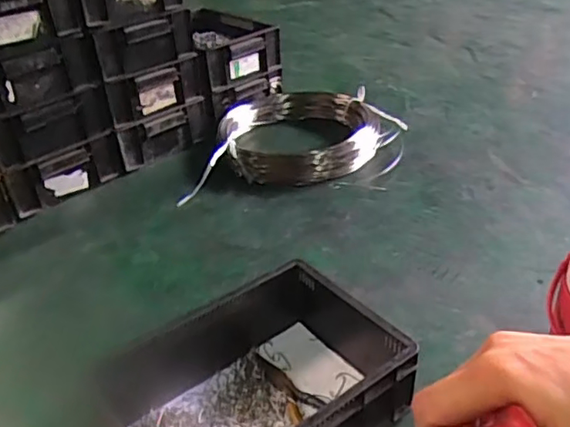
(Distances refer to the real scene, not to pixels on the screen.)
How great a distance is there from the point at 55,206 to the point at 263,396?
0.707 meters

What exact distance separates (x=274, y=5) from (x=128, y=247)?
1.871 metres

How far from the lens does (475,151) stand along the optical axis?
1.338 meters

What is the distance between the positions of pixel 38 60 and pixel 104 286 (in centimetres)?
46.4

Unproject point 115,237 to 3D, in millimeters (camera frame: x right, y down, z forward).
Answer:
(-334, 46, 1166)

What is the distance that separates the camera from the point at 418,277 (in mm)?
976

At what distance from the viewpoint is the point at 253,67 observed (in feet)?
4.944

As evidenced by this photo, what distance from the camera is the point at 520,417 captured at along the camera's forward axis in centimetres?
23.3

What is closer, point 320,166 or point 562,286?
point 562,286

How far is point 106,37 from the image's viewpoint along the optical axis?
3.987 ft

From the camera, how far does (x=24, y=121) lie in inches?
45.81

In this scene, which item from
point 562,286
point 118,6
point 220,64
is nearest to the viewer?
point 562,286

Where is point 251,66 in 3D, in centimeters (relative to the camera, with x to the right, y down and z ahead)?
(-8.5, -37.8, 150.6)

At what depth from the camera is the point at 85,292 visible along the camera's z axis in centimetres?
101.0

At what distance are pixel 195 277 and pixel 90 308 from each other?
0.585 ft

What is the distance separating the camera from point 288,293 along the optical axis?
91.5cm

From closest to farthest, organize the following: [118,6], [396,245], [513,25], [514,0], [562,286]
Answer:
1. [562,286]
2. [396,245]
3. [118,6]
4. [513,25]
5. [514,0]

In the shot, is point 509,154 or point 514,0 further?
point 514,0

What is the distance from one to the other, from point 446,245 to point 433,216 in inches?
4.00

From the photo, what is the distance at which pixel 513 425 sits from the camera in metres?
0.234

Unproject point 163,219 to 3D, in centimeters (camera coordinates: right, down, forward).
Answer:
(-25.2, 1.2, 122.1)

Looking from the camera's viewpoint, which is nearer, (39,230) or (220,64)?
(39,230)

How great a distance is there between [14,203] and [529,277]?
99.3cm
